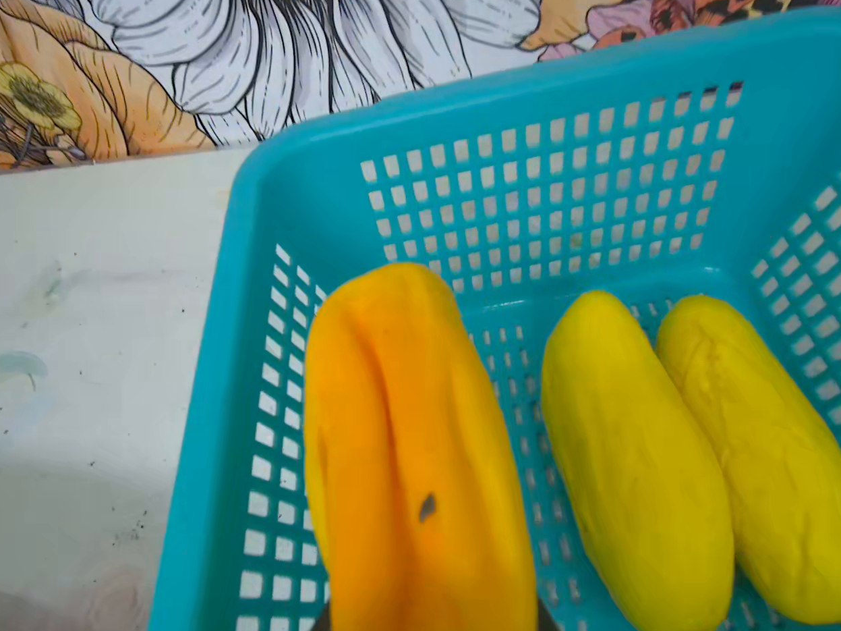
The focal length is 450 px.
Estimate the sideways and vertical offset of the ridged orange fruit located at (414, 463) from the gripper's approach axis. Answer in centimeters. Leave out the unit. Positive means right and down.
(-0.5, -3.1)
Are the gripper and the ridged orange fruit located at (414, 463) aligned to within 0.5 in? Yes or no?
No.
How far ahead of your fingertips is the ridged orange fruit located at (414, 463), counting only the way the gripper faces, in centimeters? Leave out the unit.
0.6
